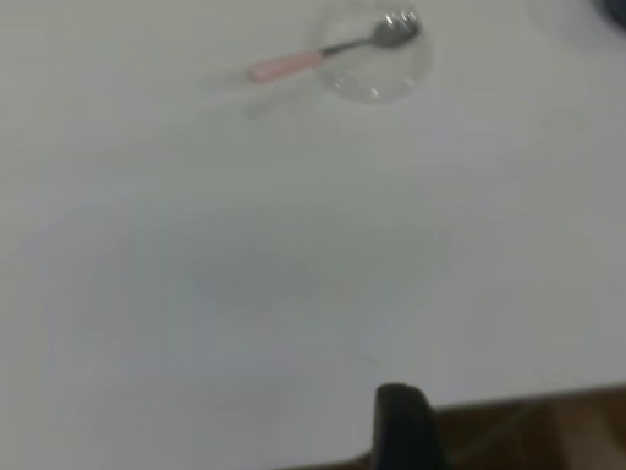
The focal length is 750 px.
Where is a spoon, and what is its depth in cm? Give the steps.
Position in the image: (399, 29)
Opposite edges: (249, 78), (418, 22)
Size in pixels = √((418 - 249)² + (78 - 22)²) = 178 px
Real size ≈ 13.5 cm
Distance from the camera = focal length × real size / size in pixels = 750 × 13.5 / 178 = 56.9 cm
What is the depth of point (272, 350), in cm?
47.9
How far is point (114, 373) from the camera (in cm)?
47.4
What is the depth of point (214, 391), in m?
0.470
